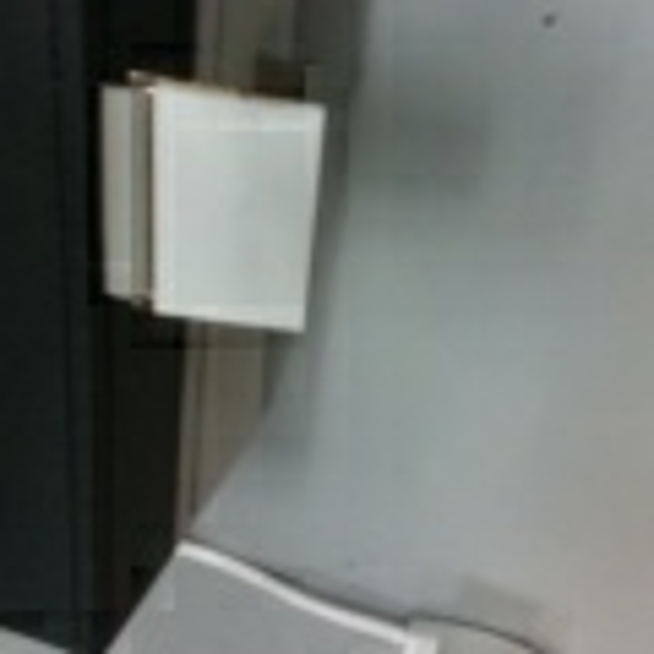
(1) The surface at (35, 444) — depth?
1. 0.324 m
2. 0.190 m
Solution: 2
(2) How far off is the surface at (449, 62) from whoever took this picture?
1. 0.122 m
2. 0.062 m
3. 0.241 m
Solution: 3
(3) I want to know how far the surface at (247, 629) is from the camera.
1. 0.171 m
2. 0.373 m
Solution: 2
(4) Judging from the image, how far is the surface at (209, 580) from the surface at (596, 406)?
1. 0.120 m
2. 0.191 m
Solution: 2
